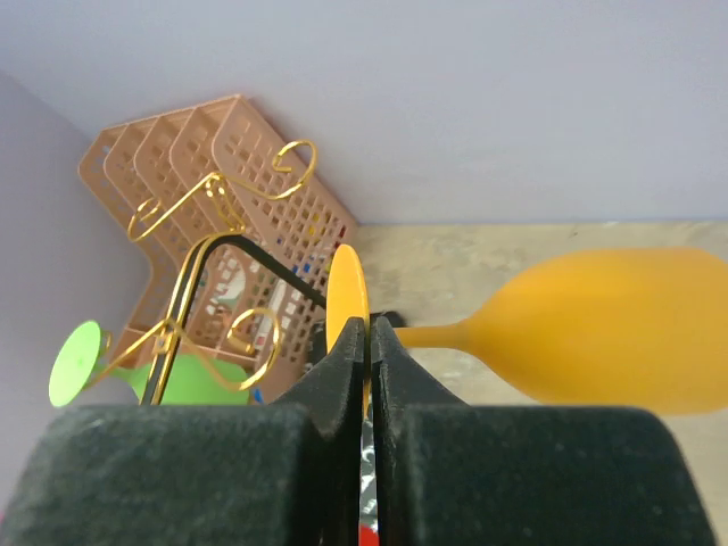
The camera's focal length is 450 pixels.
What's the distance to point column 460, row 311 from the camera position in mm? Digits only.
557
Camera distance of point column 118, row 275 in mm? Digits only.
778
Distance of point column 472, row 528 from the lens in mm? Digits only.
29
